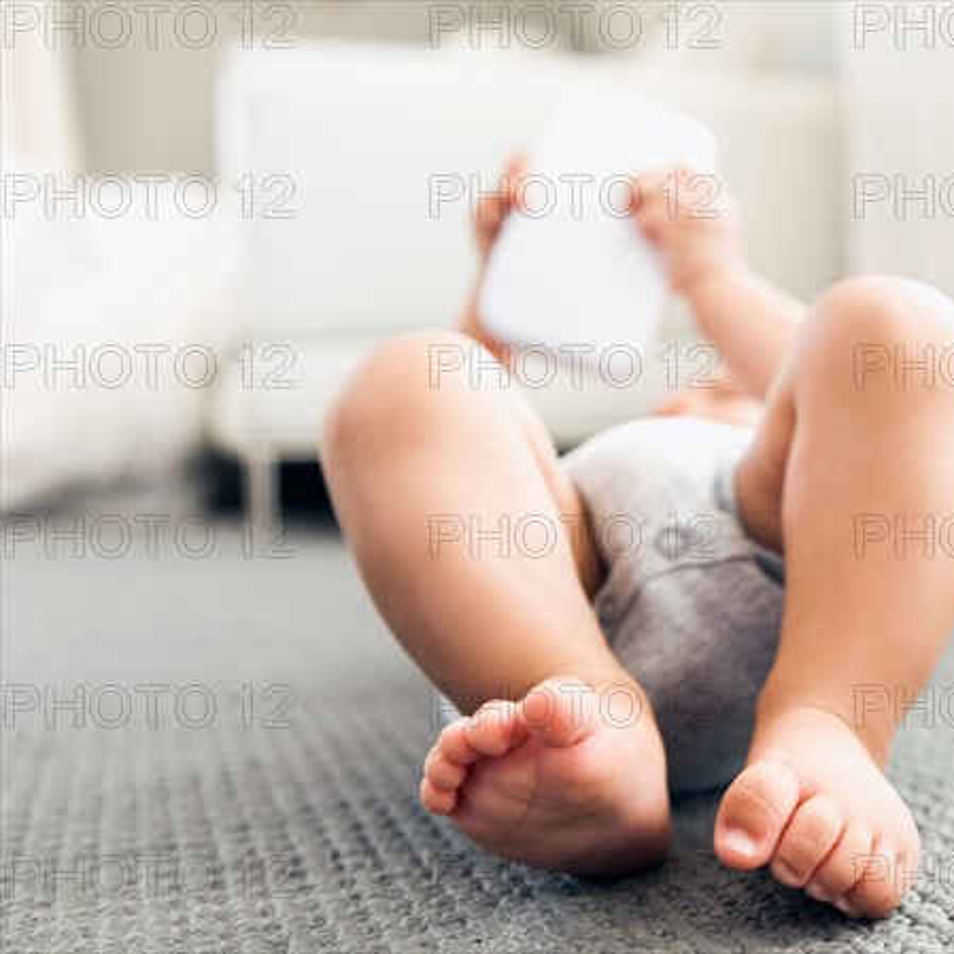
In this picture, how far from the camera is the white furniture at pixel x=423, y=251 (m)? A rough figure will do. 2.2 m
